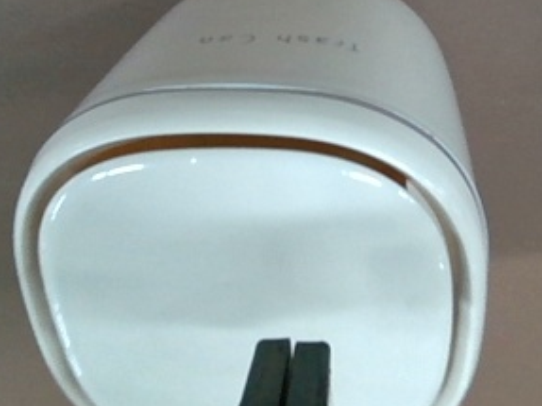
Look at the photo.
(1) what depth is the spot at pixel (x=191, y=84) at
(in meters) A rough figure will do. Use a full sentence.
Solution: From where the picture was taken, the spot at pixel (x=191, y=84) is about 0.20 meters away.
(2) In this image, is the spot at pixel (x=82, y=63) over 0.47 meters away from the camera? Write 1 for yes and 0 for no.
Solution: 0
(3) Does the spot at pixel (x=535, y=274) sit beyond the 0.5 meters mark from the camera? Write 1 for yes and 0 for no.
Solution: 0
